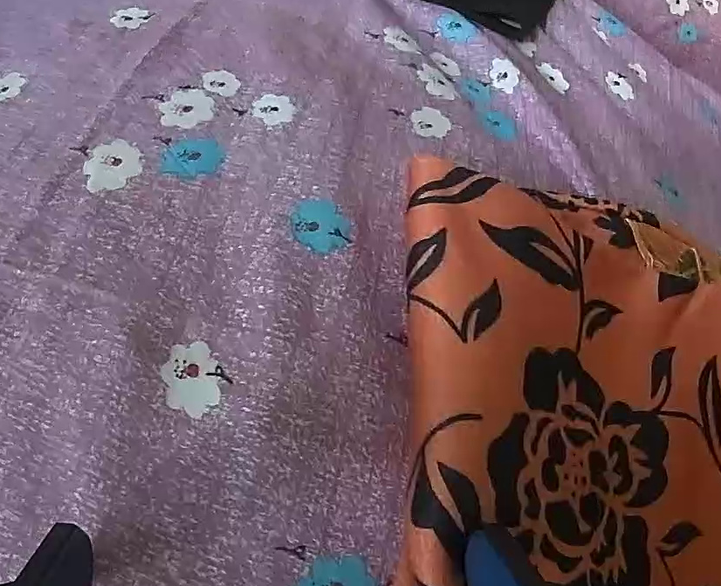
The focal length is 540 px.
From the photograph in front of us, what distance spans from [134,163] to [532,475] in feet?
0.533

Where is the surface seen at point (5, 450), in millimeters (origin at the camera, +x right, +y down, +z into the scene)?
(-90, 38, 111)

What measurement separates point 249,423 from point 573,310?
0.107 m

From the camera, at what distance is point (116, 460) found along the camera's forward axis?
0.389 ft

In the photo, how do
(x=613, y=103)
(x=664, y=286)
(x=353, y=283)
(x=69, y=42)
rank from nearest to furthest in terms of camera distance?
(x=353, y=283) < (x=664, y=286) < (x=69, y=42) < (x=613, y=103)

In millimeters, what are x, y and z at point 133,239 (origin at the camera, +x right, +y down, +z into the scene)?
(-70, -18, 157)

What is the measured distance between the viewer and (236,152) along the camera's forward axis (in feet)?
0.620

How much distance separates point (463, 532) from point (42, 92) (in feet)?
0.746

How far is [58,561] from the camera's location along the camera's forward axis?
0.079 meters

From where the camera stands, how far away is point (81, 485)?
11.2cm

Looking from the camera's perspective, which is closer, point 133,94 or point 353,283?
point 353,283

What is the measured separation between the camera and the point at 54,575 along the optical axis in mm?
76

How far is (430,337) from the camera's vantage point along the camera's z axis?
146 millimetres

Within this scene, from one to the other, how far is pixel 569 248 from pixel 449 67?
0.128 m

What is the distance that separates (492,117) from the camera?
0.795ft

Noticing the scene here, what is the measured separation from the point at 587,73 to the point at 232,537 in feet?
1.111

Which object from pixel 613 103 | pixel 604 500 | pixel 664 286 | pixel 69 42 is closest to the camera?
pixel 604 500

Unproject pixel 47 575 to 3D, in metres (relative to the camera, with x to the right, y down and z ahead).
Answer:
(-0.055, 0.049, 0.074)

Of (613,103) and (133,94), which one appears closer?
(133,94)

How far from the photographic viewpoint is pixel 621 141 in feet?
0.907

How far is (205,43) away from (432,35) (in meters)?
0.123

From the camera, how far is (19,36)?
8.39 inches
